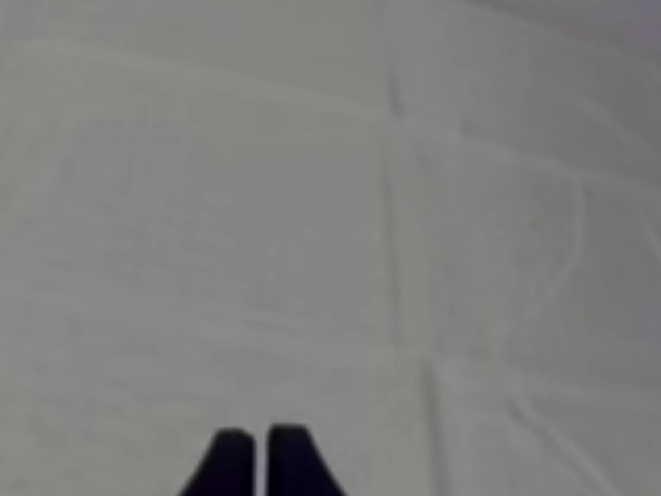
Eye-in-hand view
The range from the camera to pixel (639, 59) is 654 millimeters.
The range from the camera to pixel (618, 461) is 341 millimeters.
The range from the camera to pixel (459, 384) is 352 millimeters.
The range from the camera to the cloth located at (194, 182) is 399 millimeters.
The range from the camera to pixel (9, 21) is 461 millimeters.
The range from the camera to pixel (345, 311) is 365 millimeters.
